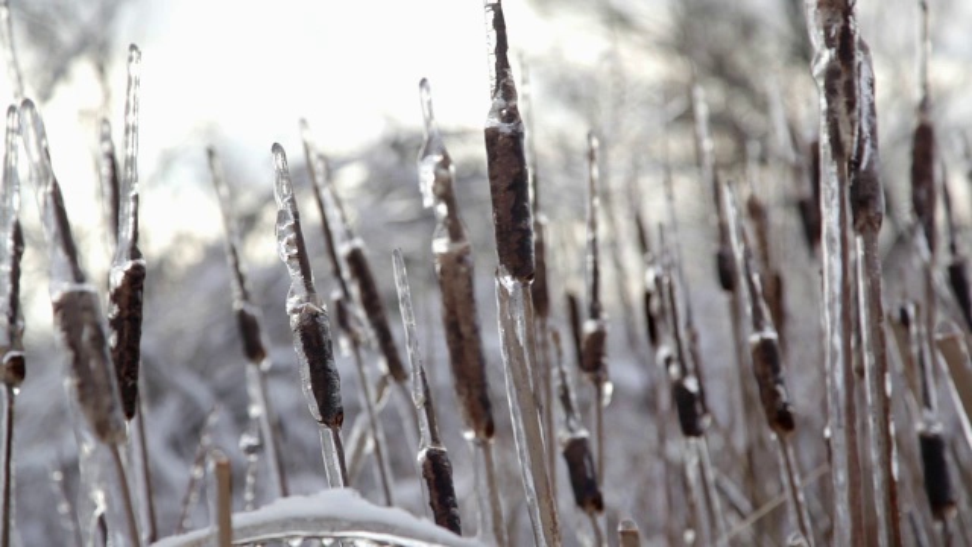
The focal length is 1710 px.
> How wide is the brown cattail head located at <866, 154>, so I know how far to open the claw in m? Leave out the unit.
0.02
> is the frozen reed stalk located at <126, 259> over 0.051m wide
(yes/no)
No
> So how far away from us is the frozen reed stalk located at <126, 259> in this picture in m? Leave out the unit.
1.40
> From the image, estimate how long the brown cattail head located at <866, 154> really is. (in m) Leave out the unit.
0.16
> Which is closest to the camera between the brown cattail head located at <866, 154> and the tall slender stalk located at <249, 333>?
brown cattail head
